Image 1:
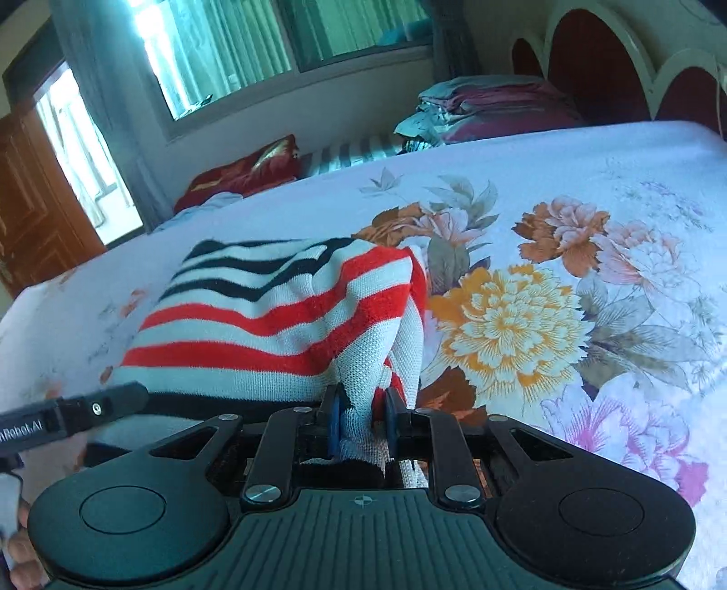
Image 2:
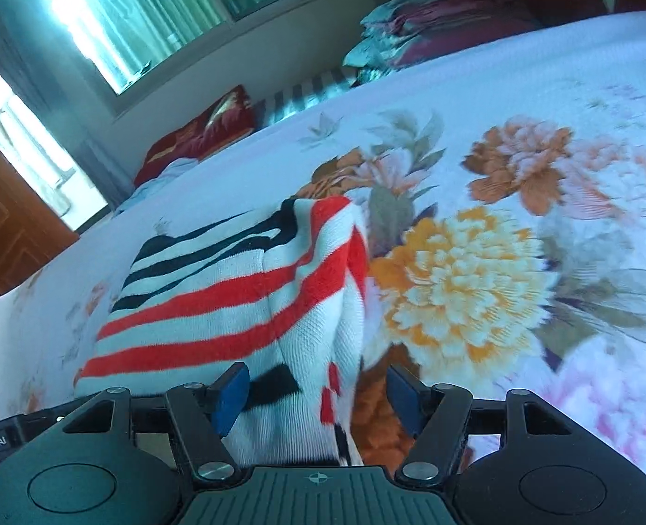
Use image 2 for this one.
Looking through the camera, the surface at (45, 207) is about 83 in away.
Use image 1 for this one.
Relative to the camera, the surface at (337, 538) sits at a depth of 2 in.
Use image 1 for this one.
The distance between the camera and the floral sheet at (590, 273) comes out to 8 in.
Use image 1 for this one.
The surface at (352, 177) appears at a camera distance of 18 in.
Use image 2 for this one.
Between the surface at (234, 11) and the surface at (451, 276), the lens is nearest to the surface at (451, 276).
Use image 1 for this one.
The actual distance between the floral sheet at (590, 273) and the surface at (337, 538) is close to 10 in.
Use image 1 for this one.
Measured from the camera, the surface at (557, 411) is 6 in away.
